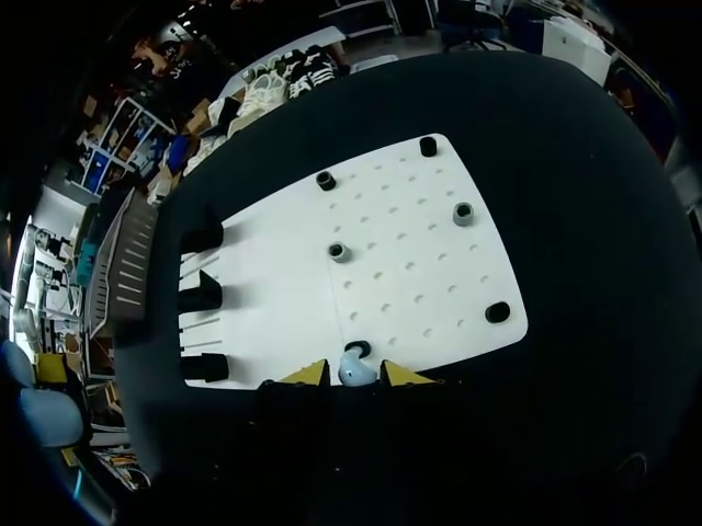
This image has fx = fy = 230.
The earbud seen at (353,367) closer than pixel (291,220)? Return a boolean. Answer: True
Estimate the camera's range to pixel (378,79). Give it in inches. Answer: Approx. 8.0 inches
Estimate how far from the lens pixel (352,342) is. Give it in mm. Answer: Approx. 122 millimeters
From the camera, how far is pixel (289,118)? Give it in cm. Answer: Approx. 23.1 centimeters
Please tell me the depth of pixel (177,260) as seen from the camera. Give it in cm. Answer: Approx. 23.8 centimeters
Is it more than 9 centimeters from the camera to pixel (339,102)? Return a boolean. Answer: True
